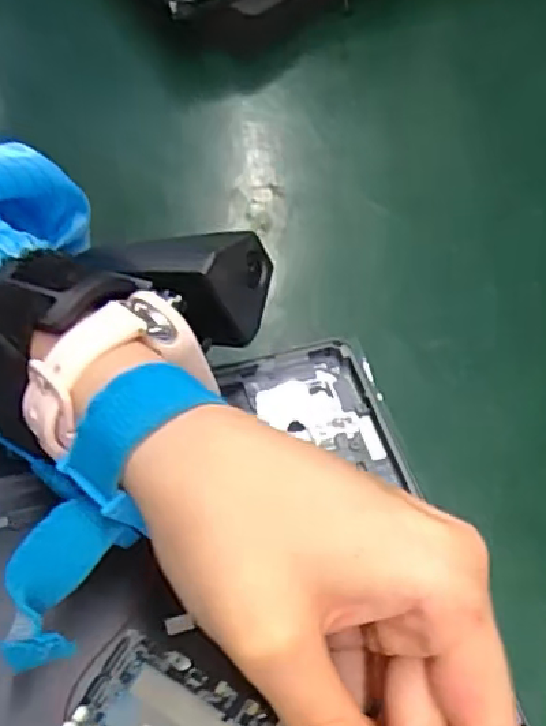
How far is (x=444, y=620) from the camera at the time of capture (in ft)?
0.537

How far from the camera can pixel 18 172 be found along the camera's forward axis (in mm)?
255

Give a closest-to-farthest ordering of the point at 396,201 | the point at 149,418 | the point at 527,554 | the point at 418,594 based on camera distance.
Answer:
1. the point at 418,594
2. the point at 149,418
3. the point at 527,554
4. the point at 396,201

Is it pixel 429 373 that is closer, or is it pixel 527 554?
pixel 527 554

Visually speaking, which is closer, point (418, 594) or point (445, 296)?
point (418, 594)

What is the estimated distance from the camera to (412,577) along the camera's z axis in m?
0.163

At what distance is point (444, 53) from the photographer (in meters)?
0.418

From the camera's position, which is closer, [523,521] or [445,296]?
[523,521]

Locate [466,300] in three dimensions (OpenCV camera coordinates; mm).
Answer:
(77, -21, 336)

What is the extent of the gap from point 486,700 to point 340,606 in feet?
0.125

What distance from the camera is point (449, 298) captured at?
1.101 feet

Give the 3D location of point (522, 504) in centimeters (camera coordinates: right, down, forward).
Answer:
(9.2, 5.4, 29.2)

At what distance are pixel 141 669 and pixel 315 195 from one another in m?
0.227

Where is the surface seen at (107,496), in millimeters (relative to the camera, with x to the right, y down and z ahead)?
(-42, 35, 196)

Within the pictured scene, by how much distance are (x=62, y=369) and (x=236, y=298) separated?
70 mm

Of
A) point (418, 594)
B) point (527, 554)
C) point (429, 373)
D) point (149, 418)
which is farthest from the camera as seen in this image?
point (429, 373)

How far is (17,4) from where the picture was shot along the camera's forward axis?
63.4cm

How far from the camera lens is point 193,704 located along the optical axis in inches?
7.87

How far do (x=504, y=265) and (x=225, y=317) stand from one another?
14.1 cm

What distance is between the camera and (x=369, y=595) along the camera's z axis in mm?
165

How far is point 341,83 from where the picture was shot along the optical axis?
0.403 m

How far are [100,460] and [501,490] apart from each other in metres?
0.164
